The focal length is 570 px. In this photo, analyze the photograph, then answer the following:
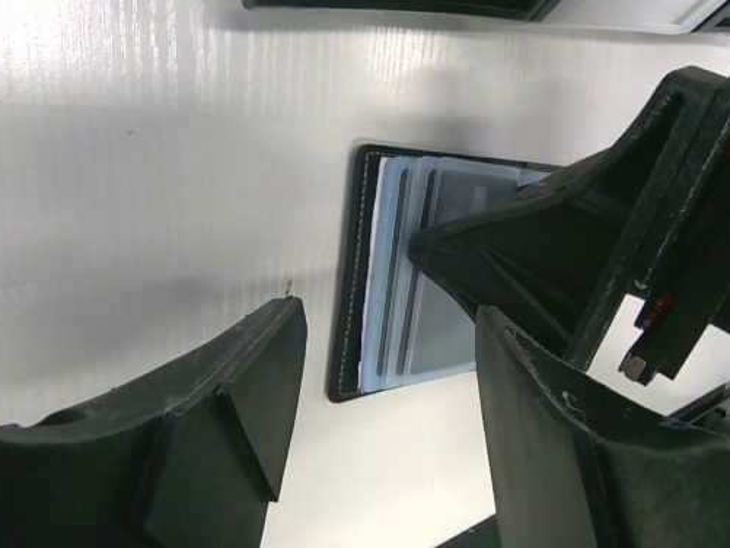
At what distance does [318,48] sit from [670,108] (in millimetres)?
115

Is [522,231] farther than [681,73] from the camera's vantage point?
Yes

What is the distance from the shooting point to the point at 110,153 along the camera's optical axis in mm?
165

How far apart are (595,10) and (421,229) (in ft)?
0.370

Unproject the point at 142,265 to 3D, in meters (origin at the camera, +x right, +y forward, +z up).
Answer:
(-0.068, 0.178, 0.003)

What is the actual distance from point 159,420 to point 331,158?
0.146 m

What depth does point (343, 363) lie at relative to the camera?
231 millimetres

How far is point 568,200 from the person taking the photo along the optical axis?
16.5cm

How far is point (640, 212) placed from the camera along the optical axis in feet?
0.459

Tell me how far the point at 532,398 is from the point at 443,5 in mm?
142

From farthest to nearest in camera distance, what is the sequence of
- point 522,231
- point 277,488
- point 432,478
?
point 432,478, point 522,231, point 277,488

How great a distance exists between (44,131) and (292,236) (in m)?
0.082

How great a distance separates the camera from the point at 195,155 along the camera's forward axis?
0.587 feet

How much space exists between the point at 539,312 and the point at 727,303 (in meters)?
0.056

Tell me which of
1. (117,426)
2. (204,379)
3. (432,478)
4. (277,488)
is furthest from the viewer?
(432,478)

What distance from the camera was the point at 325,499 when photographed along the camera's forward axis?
249 millimetres

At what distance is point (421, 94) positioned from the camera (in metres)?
0.223

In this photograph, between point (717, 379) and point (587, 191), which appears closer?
point (587, 191)

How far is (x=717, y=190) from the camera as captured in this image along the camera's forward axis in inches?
5.69

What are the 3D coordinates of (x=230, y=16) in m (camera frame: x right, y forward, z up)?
(-0.041, 0.174, 0.079)

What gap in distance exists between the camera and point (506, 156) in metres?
0.261

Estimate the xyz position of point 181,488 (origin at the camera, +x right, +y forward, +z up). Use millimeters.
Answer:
(-23, 74, -27)

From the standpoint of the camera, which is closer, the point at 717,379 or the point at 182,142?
the point at 182,142
